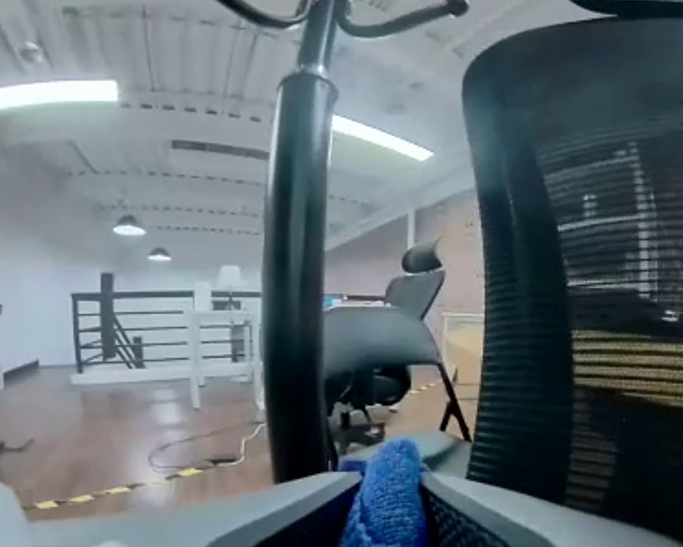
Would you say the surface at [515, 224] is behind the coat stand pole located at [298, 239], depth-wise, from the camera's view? nope
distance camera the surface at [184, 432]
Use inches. 60.0
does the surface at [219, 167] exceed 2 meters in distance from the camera yep
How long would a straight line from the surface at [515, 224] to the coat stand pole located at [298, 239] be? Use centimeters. 14.6
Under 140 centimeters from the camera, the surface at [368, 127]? nope
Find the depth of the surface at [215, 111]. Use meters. 3.103
